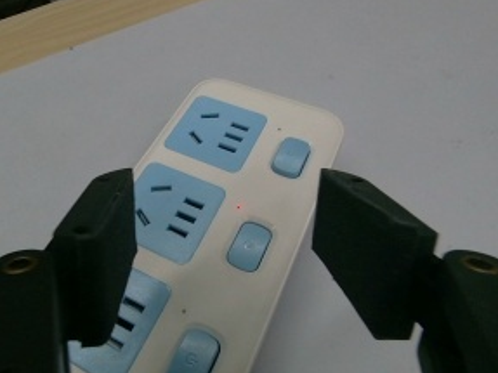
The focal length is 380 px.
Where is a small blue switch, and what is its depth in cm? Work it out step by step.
Pixel: (290, 158)
Edge pixels: (277, 151), (304, 164)
Apparent size = sqrt((304 - 277)**2 + (164 - 151)**2) = 30 px
Real size ~ 1.1 cm
Depth = focal length * real size / apparent size = 380 * 1.1 / 30 = 13.9 cm
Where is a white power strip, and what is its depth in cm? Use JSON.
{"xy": [242, 150], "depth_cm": 15.2}
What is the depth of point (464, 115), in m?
0.192
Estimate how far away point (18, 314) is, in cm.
6.0
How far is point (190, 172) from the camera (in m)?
0.148
